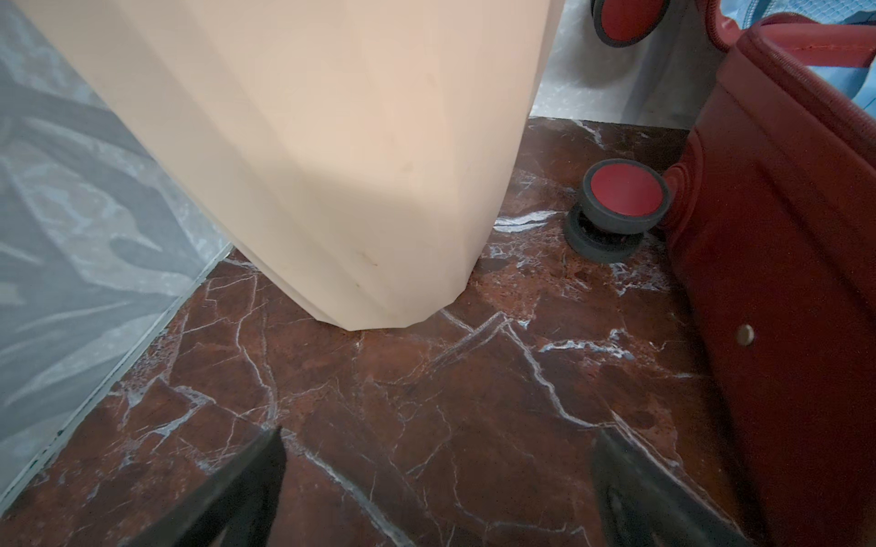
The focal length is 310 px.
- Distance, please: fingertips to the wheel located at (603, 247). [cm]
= 19.0
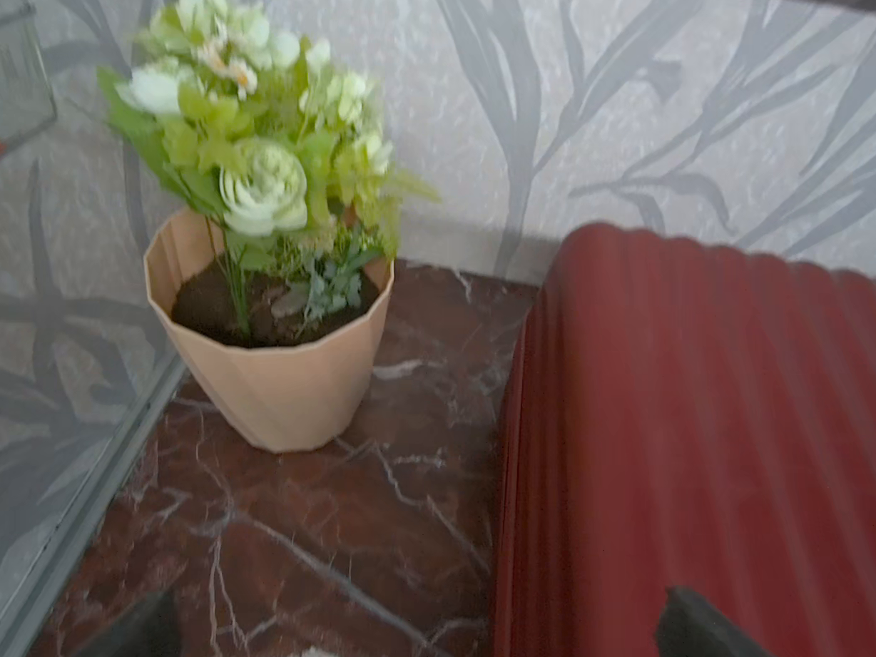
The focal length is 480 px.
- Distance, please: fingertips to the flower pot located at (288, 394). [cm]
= 30.0
